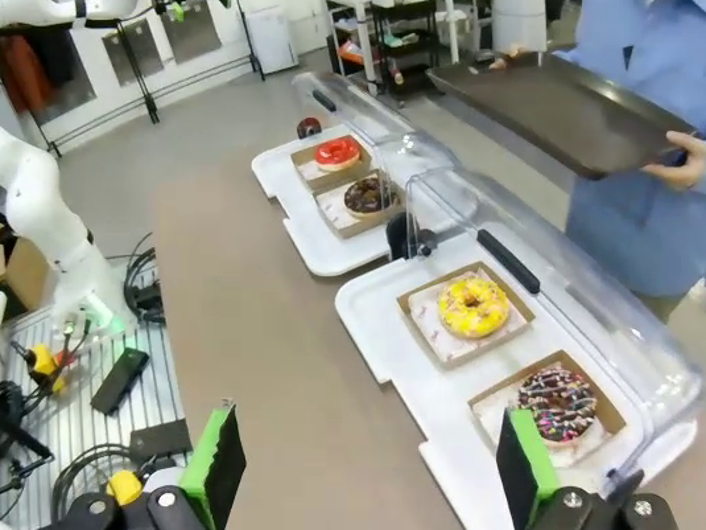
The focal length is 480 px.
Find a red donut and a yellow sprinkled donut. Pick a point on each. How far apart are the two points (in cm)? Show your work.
Red donut: at (339, 153), depth ≈ 95.3 cm
Yellow sprinkled donut: at (474, 303), depth ≈ 64.7 cm
Gap across the image ≈ 35.0 cm
Depth gap = 95.3 − 64.7 = 30.6 cm
Distance = √(gap across the image² + depth gap²) = √(35.0² + 30.6²) = 46.5 cm
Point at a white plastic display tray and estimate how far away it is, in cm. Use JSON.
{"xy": [457, 454], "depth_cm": 51.5}
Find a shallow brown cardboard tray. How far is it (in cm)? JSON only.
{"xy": [477, 266], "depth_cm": 67.4}
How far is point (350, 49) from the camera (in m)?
3.18
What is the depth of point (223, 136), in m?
3.02
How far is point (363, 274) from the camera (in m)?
0.75
